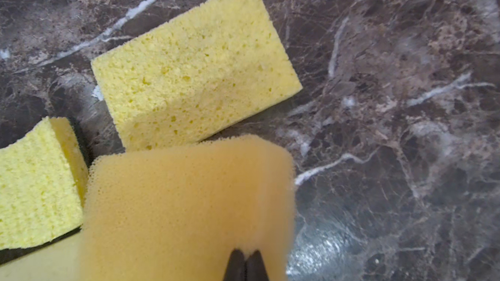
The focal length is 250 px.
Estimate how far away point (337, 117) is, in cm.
17.9
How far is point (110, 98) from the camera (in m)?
0.170
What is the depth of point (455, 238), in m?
0.172
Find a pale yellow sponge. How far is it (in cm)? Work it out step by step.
Position in the image: (206, 70)
Endpoints: (111, 114), (277, 34)
Apparent size = sqrt((277 - 111)^2 + (114 - 34)^2) = 184 px
Actual size: about 12.2 cm
Distance = focal length * actual size / apparent size = 250 * 12.2 / 184 = 16.6 cm
